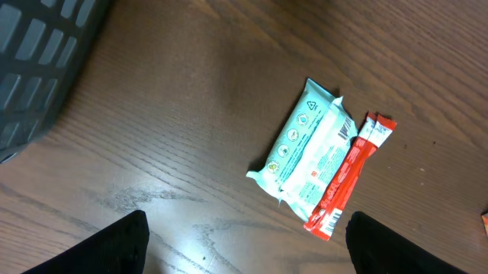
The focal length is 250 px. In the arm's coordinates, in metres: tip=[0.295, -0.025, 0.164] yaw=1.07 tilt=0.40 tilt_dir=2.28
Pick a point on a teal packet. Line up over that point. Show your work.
Teal packet: pixel (313, 144)
Spot straight below the gripper: (221, 155)
Error right in the image ≈ 0.092 m
Error up in the image ≈ 0.014 m
Image right, in the arm's axes = (cos(yaw), sin(yaw)) = (cos(1.07), sin(1.07)) = (0.480, 0.877)
Image up, in the arm's axes = (-sin(yaw), cos(yaw)) = (-0.877, 0.480)
Move = error right × image right + error up × image up = 0.092 × (0.480, 0.877) + 0.014 × (-0.877, 0.480) = (0.032, 0.087) m
Goal = tip + move = (0.295, -0.025) + (0.032, 0.087) = (0.327, 0.062) m
Length of the move = √(0.032² + 0.087²) = 0.093 m
Lined up before the move (within 0.02 m)? 0.093 ≥ 0.02, so no
